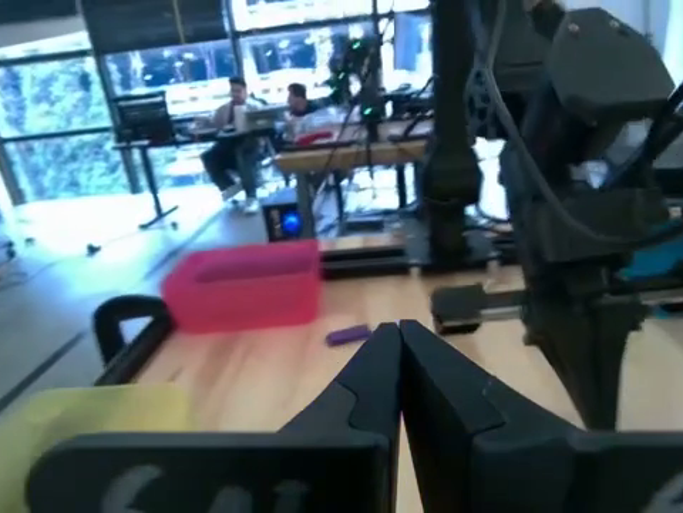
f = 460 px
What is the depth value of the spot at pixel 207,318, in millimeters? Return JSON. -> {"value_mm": 549}
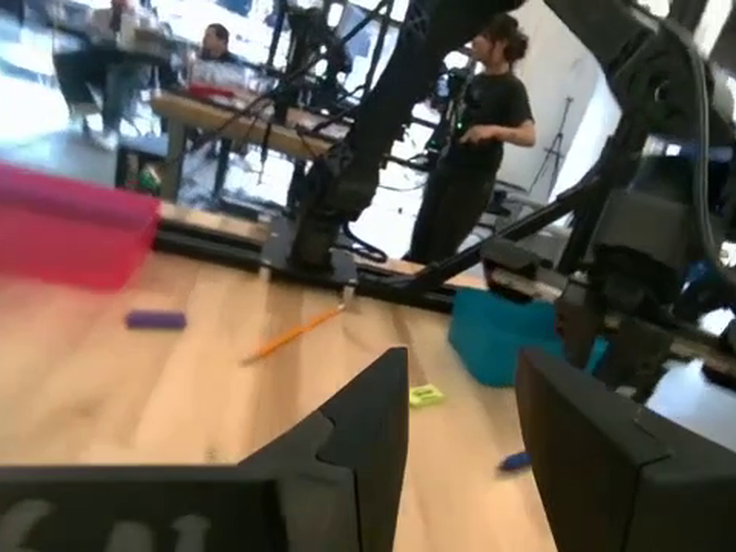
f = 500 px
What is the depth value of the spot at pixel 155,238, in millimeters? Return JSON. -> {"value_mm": 611}
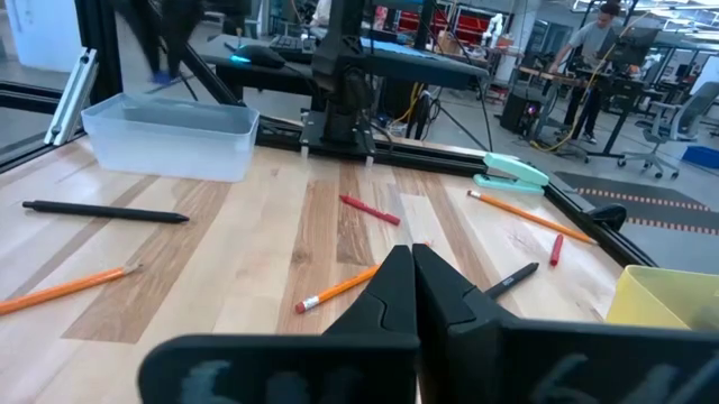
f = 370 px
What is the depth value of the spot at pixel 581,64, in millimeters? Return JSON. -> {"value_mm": 3579}
